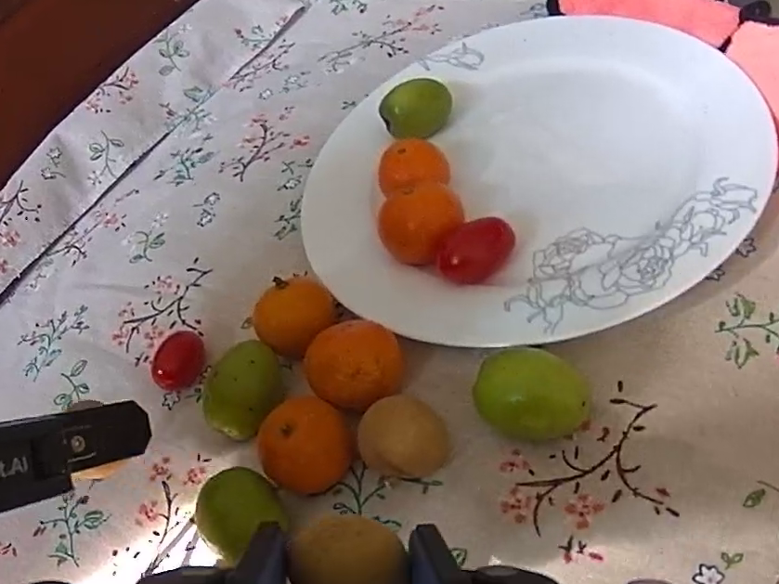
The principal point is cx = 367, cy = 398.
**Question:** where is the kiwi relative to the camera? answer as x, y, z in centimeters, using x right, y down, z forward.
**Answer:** (1.9, 1.9, 21.0)

